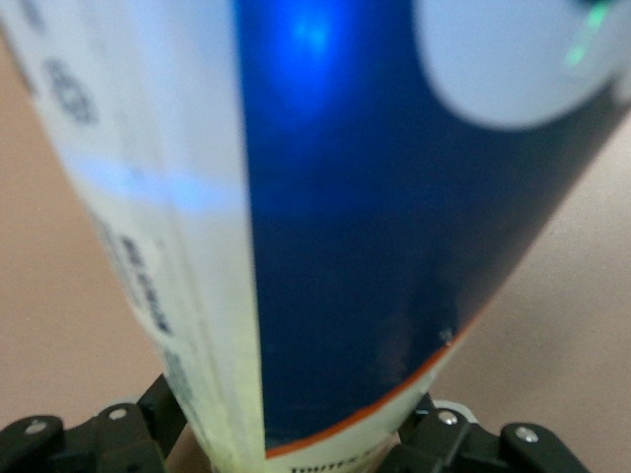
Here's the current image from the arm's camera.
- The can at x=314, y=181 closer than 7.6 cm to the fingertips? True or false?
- false
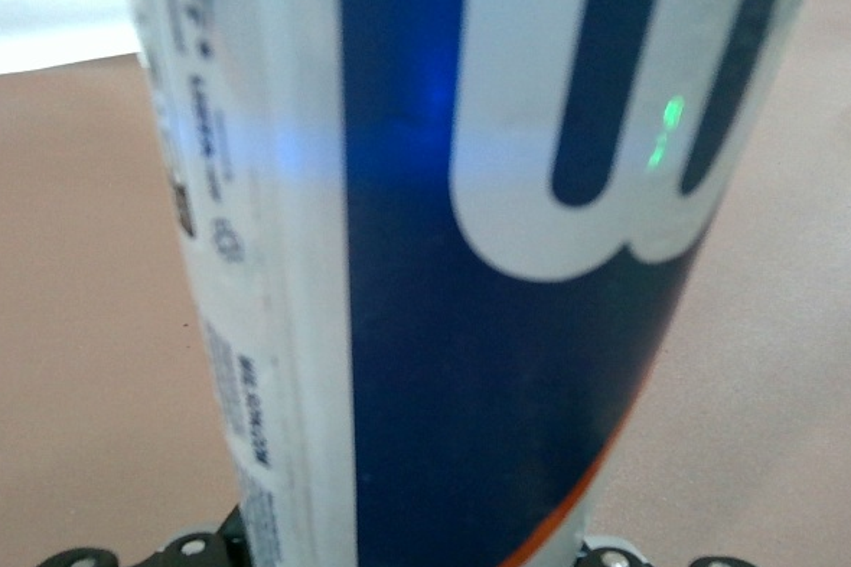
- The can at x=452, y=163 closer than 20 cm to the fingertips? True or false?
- true
